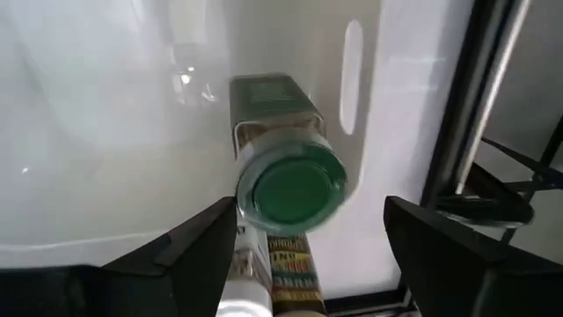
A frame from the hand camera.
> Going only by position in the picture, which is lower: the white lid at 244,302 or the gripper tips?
the white lid at 244,302
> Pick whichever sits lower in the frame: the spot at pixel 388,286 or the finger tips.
the spot at pixel 388,286
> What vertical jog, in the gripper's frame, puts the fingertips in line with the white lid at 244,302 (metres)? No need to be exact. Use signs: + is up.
-0.06
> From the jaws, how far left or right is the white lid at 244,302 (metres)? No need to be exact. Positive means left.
0.03
